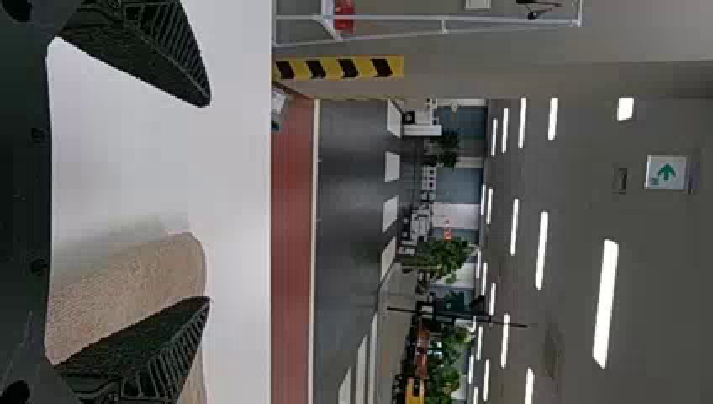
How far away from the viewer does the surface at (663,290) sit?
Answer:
about 2.70 meters
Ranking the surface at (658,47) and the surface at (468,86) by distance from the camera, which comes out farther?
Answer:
the surface at (468,86)
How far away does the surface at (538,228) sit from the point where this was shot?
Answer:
about 6.28 meters
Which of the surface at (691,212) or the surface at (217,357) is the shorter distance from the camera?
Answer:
the surface at (217,357)
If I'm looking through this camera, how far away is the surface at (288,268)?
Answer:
about 2.76 meters
